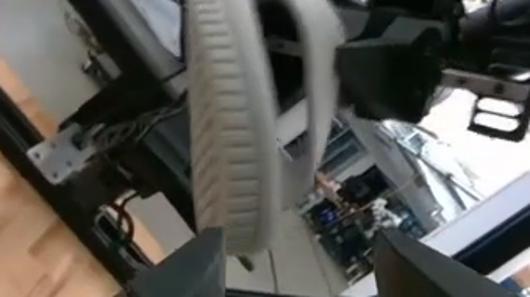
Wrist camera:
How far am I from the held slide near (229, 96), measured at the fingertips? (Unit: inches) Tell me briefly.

From the fingertips, the distance to the held slide near (229, 96) comes to 3.6 in.

